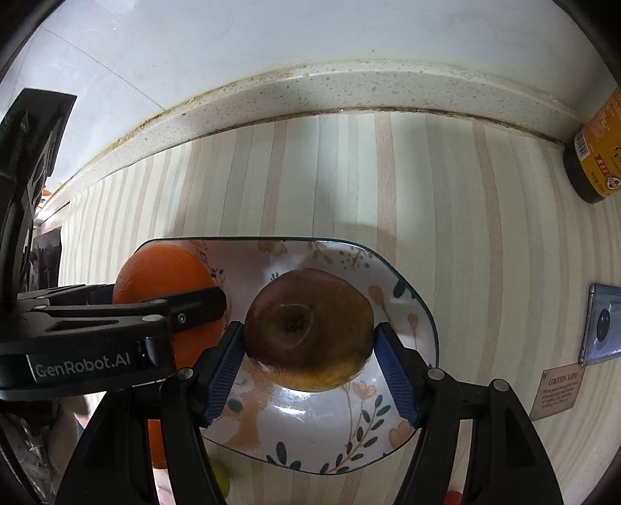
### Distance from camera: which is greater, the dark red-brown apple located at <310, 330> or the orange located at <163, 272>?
the orange

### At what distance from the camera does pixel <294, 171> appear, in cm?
approx. 17.0 centimeters

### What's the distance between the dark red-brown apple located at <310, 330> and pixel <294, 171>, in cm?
approx. 12.4 centimeters

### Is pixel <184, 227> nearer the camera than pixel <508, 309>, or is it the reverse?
pixel <508, 309>

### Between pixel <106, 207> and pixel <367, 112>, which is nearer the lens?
pixel <367, 112>

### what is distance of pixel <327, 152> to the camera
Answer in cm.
approx. 16.4 centimeters

